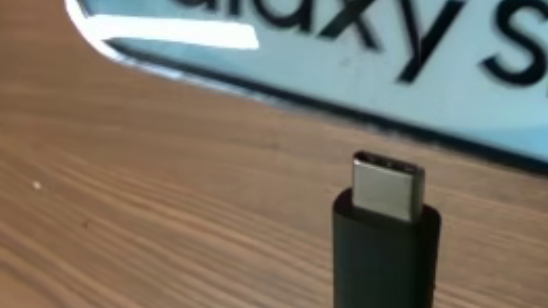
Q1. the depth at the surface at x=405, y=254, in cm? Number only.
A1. 8.1

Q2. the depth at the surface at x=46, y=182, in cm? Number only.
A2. 55.3

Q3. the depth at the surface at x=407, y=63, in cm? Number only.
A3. 6.5

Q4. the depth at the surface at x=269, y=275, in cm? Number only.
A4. 40.8

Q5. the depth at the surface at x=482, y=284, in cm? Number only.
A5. 32.0

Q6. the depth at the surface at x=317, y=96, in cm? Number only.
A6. 7.1

